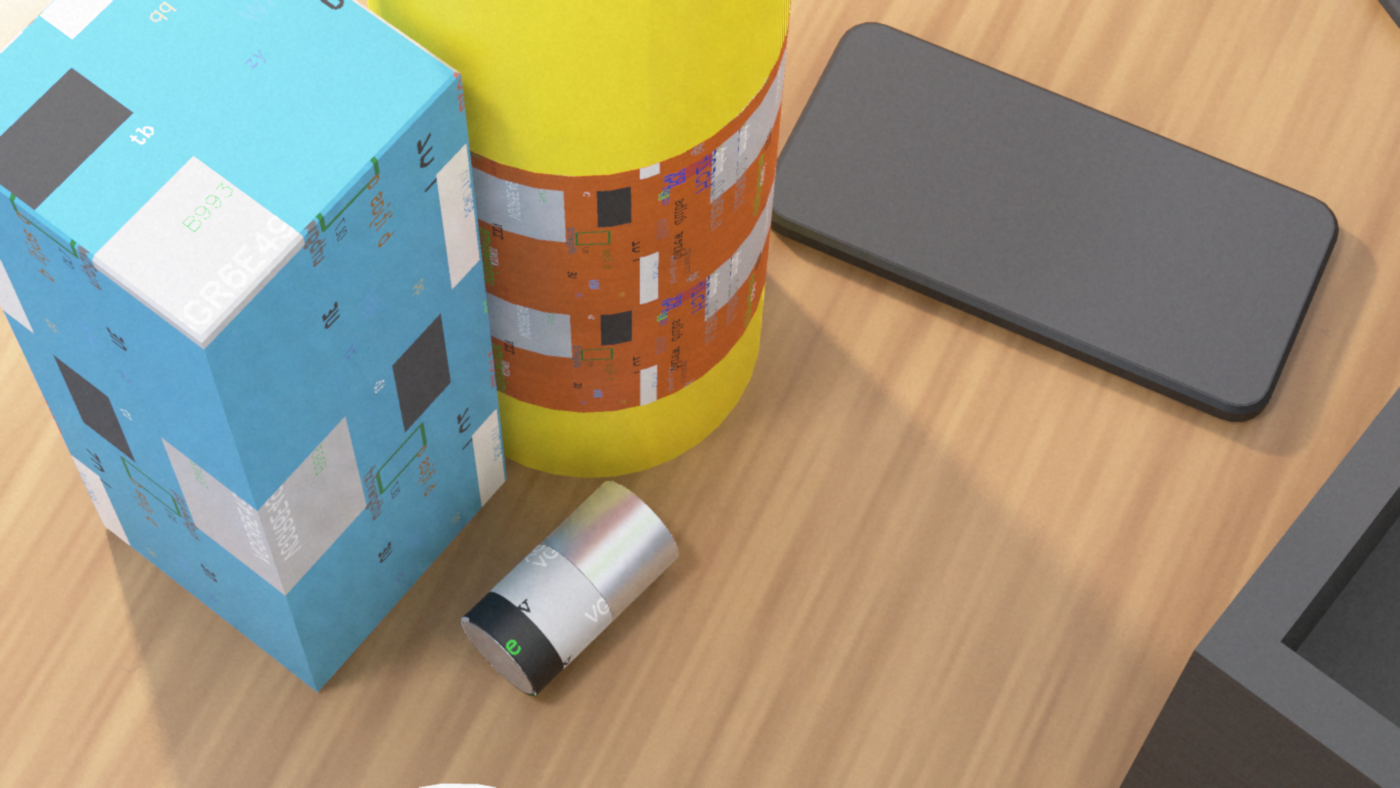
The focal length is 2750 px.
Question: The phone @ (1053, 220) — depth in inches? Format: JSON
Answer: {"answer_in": 28.3}

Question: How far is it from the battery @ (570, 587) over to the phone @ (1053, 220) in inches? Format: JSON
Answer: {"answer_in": 6.6}

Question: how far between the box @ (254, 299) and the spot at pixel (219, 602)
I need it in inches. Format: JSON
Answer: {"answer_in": 7.1}

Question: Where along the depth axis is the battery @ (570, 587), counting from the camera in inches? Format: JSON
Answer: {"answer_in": 25.8}

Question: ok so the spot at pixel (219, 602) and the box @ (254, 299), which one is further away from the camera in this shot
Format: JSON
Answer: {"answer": "spot at pixel (219, 602)"}

